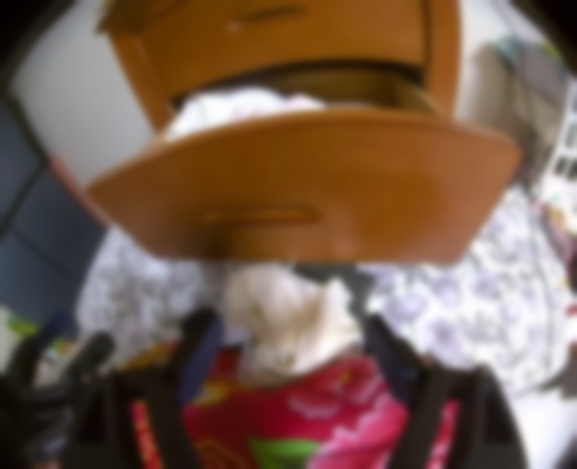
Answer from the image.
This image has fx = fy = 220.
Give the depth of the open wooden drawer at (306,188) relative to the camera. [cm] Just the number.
13.9
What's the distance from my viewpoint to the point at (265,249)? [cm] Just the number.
21.2
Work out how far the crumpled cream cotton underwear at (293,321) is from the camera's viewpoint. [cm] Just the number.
17.9
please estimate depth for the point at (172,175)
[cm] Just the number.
13.7
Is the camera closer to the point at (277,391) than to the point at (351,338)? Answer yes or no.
Yes.
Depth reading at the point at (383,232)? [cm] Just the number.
16.6
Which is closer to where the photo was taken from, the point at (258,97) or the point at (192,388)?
point at (192,388)
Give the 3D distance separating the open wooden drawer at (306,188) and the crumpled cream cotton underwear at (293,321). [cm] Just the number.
10.7
